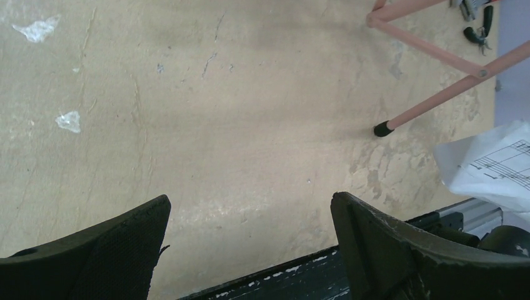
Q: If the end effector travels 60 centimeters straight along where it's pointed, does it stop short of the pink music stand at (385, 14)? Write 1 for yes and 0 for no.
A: 0
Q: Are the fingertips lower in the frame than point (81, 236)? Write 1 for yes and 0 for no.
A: 0
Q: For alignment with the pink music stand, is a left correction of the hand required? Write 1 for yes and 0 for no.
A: 0
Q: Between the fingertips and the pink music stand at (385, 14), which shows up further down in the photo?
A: the fingertips
